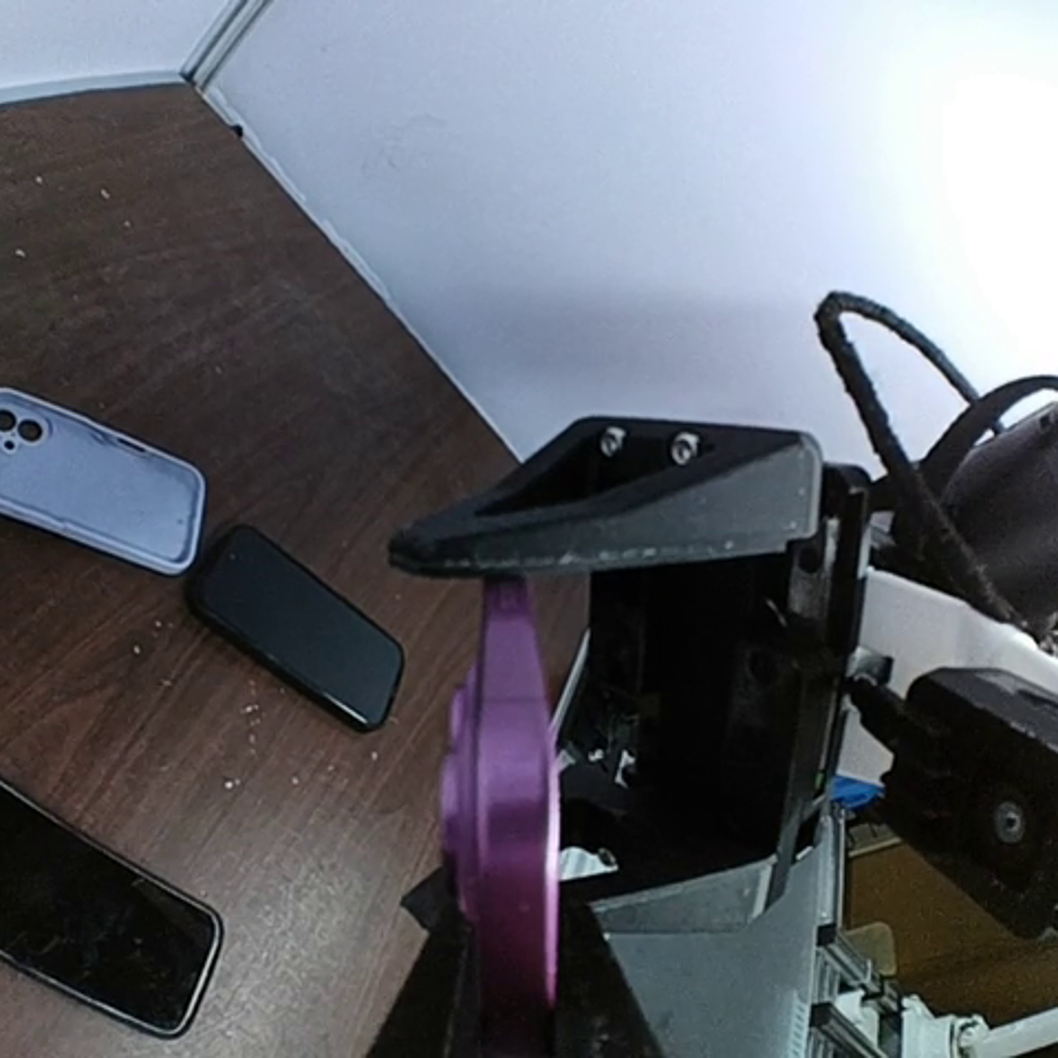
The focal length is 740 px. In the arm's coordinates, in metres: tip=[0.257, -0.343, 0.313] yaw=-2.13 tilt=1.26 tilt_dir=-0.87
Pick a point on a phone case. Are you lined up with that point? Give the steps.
Phone case: pixel (40, 463)
Going straight down, the gripper lands at: (66, 978)
Gap right in the picture ≈ -0.103 m
Gap up in the picture ≈ 0.254 m
Picture right, in the arm's axes = (cos(yaw), sin(yaw)) = (cos(-2.13), sin(-2.13)) = (-0.531, -0.848)
Picture up, in the arm's axes = (-sin(yaw), cos(yaw)) = (0.848, -0.531)
Move = gap right × picture right + gap up × picture up = -0.103 × (-0.531, -0.848) + 0.254 × (0.848, -0.531) = (0.270, -0.048) m
Goal = tip + move = (0.257, -0.343) + (0.270, -0.048) = (0.527, -0.391) m
Distance to move = √(0.270² + (-0.048)²) = 0.274 m
Lined up (within 0.02 m)? 0.274 ≥ 0.02, so no
